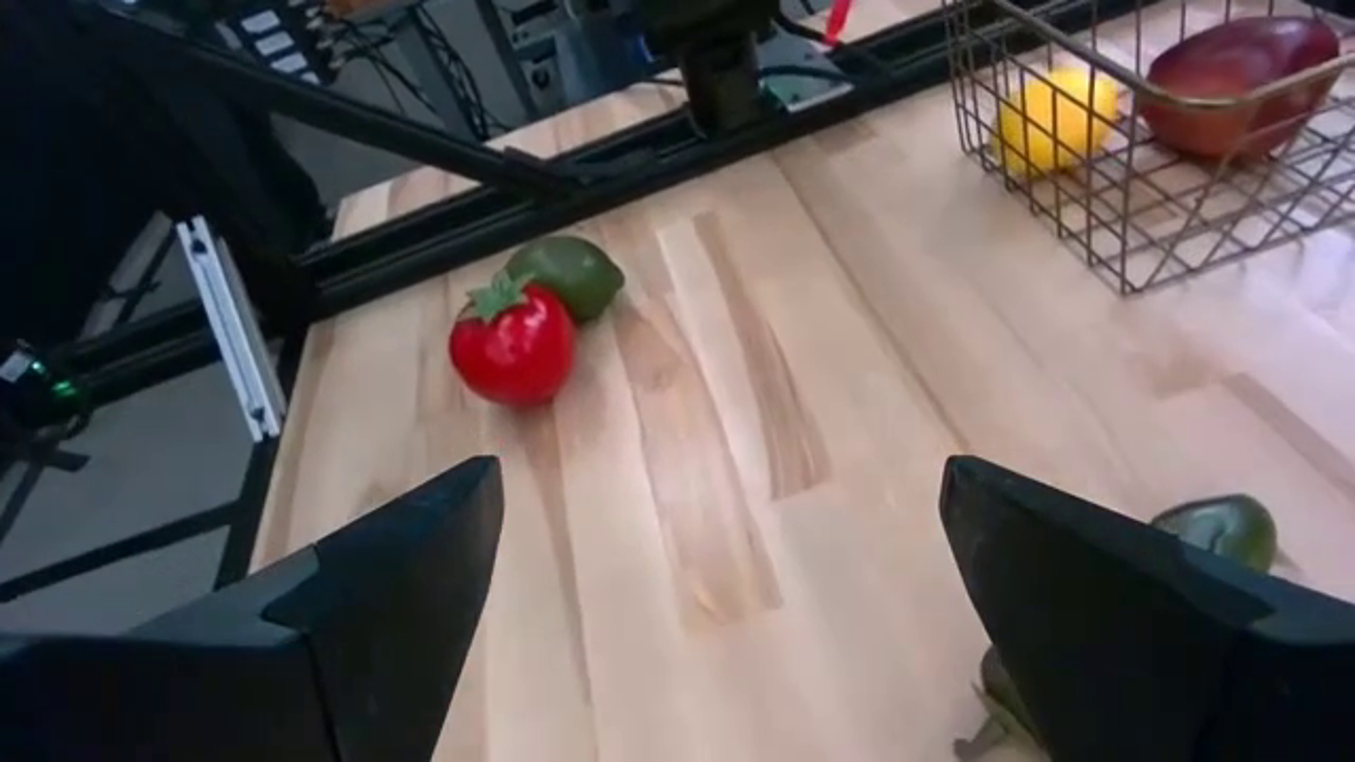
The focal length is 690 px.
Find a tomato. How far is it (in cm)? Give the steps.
Location: (511, 346)
Edges: (487, 398), (542, 288)
Span in the image = √((542 - 487)² + (398 - 288)²) = 123 px
Physical span ≈ 6.6 cm
Distance from the camera = focal length × physical span / span in the image = 690 × 6.6 / 123 = 37.0 cm
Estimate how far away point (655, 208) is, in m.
0.501
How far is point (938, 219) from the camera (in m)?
0.409
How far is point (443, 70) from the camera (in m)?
1.488
